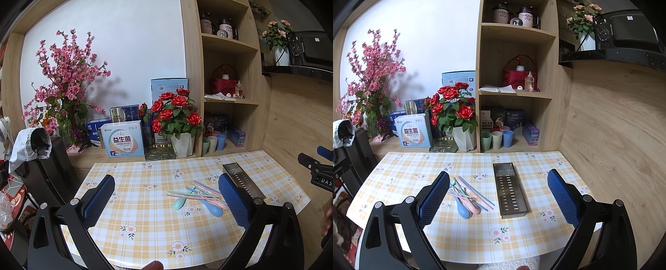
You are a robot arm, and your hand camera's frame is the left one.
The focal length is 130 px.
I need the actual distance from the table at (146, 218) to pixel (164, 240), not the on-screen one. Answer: approx. 11.7 cm
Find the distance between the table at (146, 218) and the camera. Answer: approx. 40.3 cm
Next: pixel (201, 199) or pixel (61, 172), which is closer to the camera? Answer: pixel (201, 199)
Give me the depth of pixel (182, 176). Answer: approx. 62.5 cm
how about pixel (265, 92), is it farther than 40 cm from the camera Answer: yes
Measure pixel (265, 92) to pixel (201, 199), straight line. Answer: approx. 78.2 cm
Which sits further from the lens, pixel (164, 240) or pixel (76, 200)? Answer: pixel (164, 240)
